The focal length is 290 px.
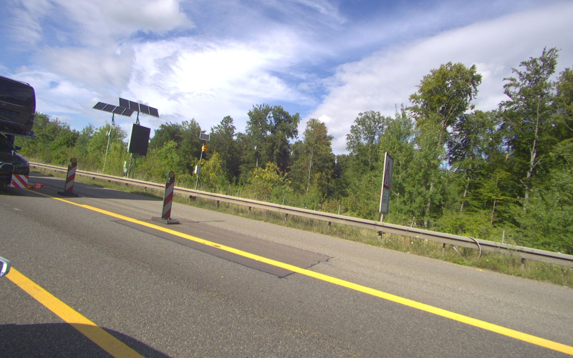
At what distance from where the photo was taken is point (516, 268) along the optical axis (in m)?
8.13

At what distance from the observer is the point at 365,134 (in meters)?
67.6

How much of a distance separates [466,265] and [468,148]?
2165 inches

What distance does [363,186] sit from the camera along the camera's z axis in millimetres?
24494

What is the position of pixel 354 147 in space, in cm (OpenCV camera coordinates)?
(1588, -917, 7066)

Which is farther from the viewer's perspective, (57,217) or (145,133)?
(145,133)

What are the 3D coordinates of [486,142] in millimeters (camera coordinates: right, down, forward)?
(31218, -6755, 46197)

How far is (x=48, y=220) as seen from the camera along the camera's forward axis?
6.92m

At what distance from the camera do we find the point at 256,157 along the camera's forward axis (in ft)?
258

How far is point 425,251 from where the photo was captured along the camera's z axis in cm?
936

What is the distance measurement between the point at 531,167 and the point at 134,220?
53.1 m

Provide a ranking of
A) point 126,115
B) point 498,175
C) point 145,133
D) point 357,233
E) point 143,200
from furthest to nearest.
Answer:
1. point 498,175
2. point 126,115
3. point 145,133
4. point 143,200
5. point 357,233

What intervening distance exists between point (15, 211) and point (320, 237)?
27.5 feet

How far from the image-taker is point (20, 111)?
33.4ft

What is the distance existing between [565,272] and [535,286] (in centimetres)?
236

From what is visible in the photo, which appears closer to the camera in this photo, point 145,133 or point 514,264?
point 514,264

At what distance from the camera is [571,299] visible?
6.04m

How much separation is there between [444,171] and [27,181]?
2359 cm

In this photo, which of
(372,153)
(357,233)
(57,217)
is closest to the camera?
(57,217)

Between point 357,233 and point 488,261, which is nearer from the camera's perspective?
point 488,261

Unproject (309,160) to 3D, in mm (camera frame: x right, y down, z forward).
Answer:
(4868, -5805, 66069)

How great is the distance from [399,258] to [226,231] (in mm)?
4912

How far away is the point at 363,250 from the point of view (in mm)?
8429
